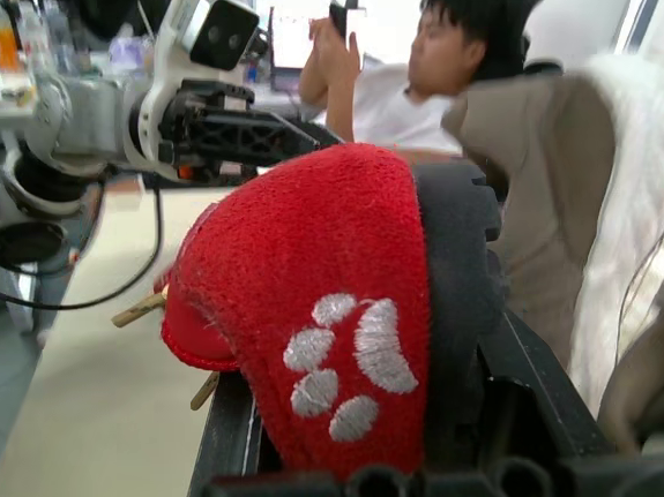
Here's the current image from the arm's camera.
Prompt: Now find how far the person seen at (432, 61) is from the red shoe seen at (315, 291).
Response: Approximately 38.2 in.

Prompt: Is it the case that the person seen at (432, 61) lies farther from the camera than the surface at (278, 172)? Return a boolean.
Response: True

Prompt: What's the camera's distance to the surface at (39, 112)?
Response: Approximately 12.1 in.

